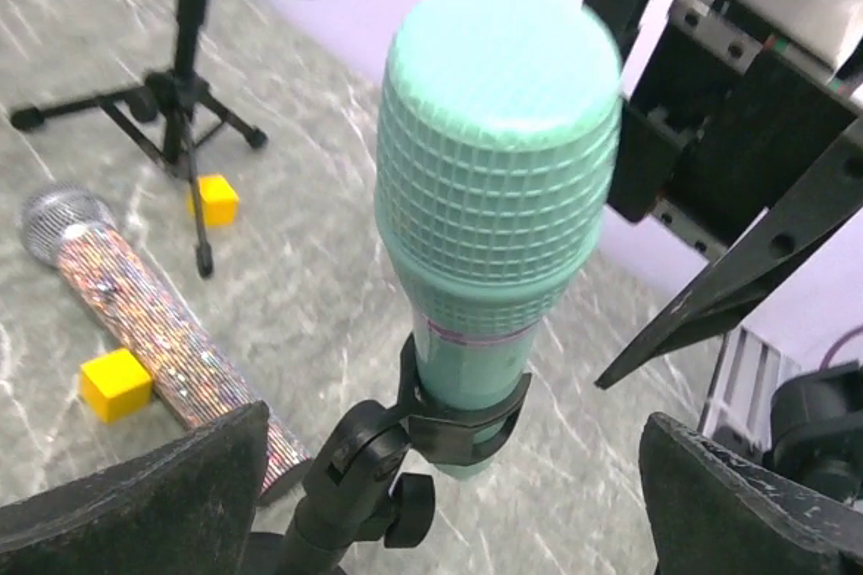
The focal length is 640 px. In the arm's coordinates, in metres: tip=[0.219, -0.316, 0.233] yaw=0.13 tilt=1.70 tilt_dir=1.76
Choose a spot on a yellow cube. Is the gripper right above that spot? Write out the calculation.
Yellow cube: at (115, 383)
Going straight down, the gripper lands at: (453, 421)
Error right in the image: about -0.115 m
Error up in the image: about 0.128 m
Image right, in the arm's axes = (cos(yaw), sin(yaw)) = (cos(0.13), sin(0.13)) = (0.992, 0.130)
Image up, in the arm's axes = (-sin(yaw), cos(yaw)) = (-0.130, 0.992)
Move = error right * image right + error up * image up = -0.115 * (0.992, 0.130) + 0.128 * (-0.130, 0.992) = (-0.131, 0.112) m
Goal = tip + move = (0.219, -0.316) + (-0.131, 0.112) = (0.088, -0.204) m
Length of the move = sqrt((-0.131)^2 + 0.112^2) = 0.172 m
Lined up (within 0.02 m)? 0.172 >= 0.02, so no
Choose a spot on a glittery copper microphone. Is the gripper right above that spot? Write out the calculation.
Glittery copper microphone: at (71, 236)
Going straight down, the gripper lands at: (453, 421)
Error right in the image: about -0.171 m
Error up in the image: about 0.205 m
Image right, in the arm's axes = (cos(yaw), sin(yaw)) = (cos(0.13), sin(0.13)) = (0.992, 0.130)
Image up, in the arm's axes = (-sin(yaw), cos(yaw)) = (-0.130, 0.992)
Move = error right * image right + error up * image up = -0.171 * (0.992, 0.130) + 0.205 * (-0.130, 0.992) = (-0.196, 0.181) m
Goal = tip + move = (0.219, -0.316) + (-0.196, 0.181) = (0.023, -0.135) m
Length of the move = sqrt((-0.196)^2 + 0.181^2) = 0.267 m
Lined up (within 0.02 m)? 0.267 >= 0.02, so no
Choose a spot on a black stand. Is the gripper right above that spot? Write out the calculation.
Black stand: at (171, 91)
Going straight down, the gripper lands at: (453, 421)
Error right in the image: about -0.165 m
Error up in the image: about 0.332 m
Image right, in the arm's axes = (cos(yaw), sin(yaw)) = (cos(0.13), sin(0.13)) = (0.992, 0.130)
Image up, in the arm's axes = (-sin(yaw), cos(yaw)) = (-0.130, 0.992)
Move = error right * image right + error up * image up = -0.165 * (0.992, 0.130) + 0.332 * (-0.130, 0.992) = (-0.207, 0.308) m
Goal = tip + move = (0.219, -0.316) + (-0.207, 0.308) = (0.012, -0.008) m
Length of the move = sqrt((-0.207)^2 + 0.308^2) = 0.371 m
Lined up (within 0.02 m)? 0.371 >= 0.02, so no
